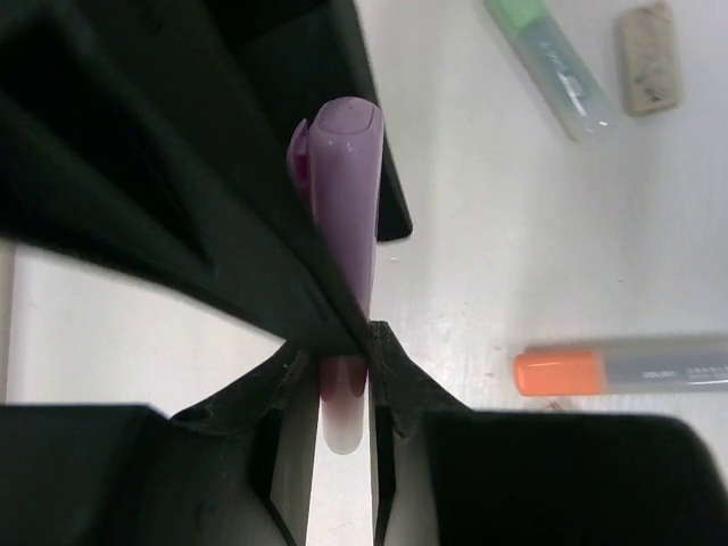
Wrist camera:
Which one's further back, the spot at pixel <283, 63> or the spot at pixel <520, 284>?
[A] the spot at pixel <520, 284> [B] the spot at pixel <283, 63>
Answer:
A
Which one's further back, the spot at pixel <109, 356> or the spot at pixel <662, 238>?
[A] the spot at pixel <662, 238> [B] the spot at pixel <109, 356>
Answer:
B
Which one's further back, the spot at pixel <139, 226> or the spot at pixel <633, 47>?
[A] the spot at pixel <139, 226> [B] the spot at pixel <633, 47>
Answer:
B
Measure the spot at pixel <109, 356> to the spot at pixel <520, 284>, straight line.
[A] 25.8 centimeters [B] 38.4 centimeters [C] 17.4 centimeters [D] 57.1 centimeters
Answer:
B
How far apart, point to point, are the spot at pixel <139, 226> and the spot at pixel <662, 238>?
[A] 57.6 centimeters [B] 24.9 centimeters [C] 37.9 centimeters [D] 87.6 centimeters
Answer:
B
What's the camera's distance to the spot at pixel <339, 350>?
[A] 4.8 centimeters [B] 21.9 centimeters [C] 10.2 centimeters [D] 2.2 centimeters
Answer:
C
